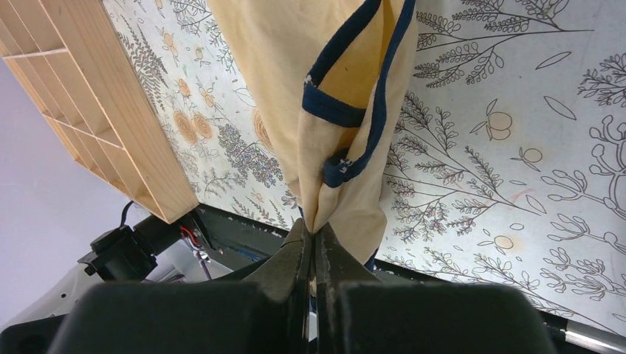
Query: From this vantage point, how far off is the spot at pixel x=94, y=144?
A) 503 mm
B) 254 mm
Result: A
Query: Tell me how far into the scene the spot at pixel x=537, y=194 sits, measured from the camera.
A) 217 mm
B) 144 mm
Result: B
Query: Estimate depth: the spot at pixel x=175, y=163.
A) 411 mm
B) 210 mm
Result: A
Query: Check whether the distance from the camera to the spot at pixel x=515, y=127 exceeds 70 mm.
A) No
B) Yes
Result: B
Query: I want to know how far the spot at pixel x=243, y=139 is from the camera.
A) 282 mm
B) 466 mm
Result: A
